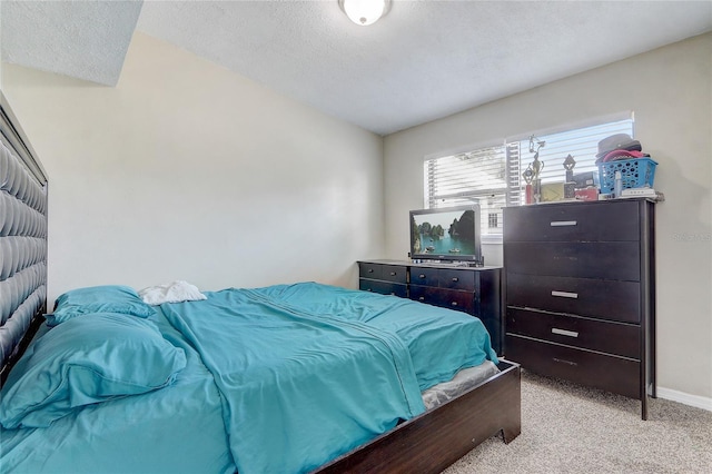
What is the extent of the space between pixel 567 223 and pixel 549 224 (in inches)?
4.8

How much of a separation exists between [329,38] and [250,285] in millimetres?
2160

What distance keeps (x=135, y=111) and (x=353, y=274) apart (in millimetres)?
2607

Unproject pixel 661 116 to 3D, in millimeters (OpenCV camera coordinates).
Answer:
(2180, -862, 2336)

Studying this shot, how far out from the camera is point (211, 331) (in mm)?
1579

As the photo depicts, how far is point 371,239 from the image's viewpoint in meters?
4.15

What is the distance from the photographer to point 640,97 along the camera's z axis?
7.97 feet

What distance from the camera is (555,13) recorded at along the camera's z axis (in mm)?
2047

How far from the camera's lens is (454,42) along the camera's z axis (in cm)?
238

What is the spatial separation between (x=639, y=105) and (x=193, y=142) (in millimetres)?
3490

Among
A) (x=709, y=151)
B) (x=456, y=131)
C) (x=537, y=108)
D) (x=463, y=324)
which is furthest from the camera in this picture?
(x=456, y=131)

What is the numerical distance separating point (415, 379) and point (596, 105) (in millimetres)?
2657

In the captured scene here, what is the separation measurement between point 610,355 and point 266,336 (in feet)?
7.23

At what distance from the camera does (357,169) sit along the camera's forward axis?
4023 mm

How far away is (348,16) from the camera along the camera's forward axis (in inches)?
81.2

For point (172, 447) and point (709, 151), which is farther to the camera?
point (709, 151)

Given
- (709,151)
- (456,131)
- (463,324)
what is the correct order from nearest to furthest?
(463,324)
(709,151)
(456,131)

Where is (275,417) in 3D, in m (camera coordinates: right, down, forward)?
(-0.25, 0.57, 1.03)

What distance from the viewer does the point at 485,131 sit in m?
3.32

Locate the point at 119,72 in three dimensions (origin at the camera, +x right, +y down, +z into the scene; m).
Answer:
(-1.60, -1.11, 2.21)

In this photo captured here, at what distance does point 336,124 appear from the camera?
3.79m

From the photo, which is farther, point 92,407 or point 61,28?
point 61,28

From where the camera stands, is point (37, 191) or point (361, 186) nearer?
point (37, 191)
